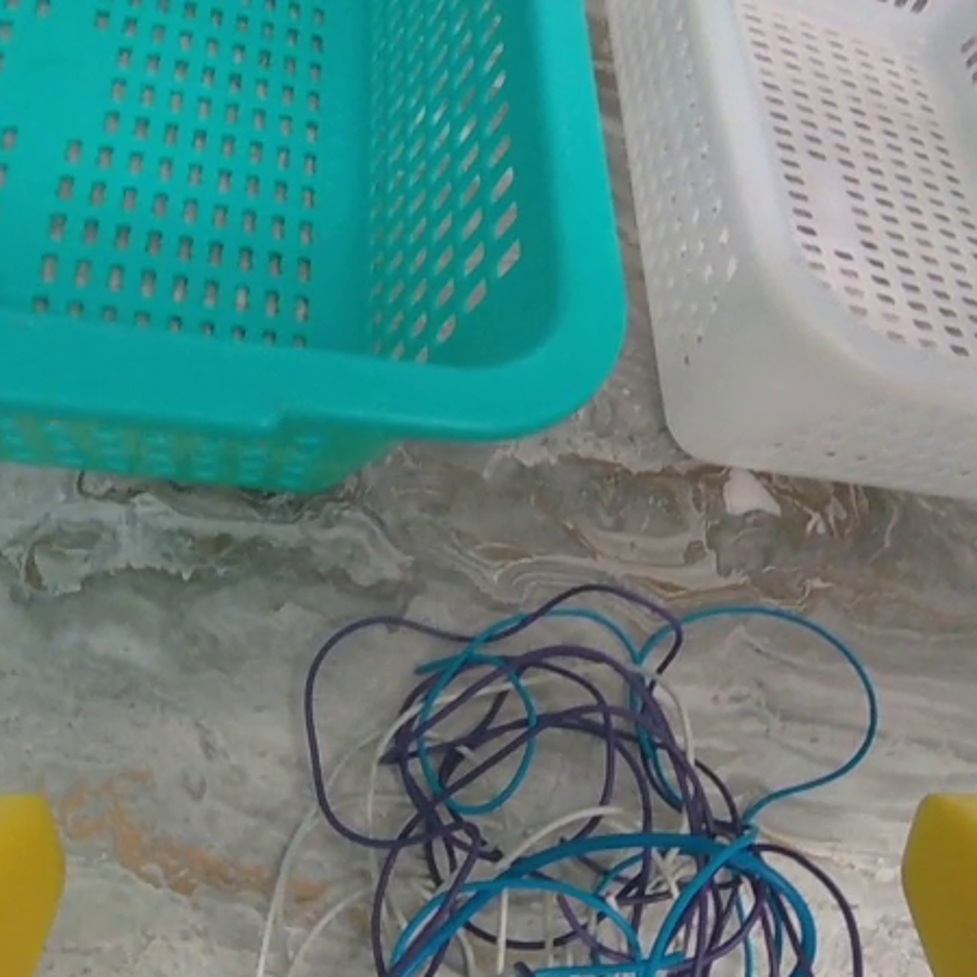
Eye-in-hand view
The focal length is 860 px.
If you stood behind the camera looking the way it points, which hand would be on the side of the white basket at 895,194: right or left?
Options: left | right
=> right
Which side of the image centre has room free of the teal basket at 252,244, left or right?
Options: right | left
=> right
